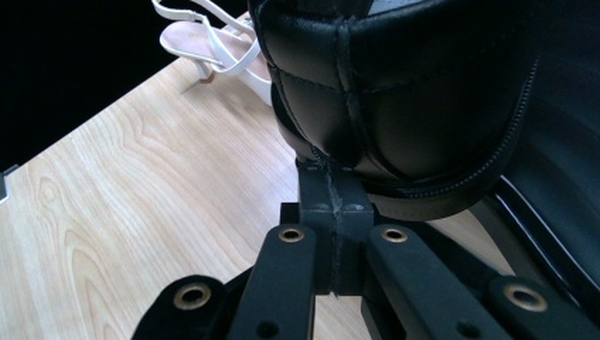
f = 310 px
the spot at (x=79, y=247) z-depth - 29.6cm.
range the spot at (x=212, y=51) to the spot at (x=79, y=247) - 23.8cm.
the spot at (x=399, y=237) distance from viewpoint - 7.4cm.
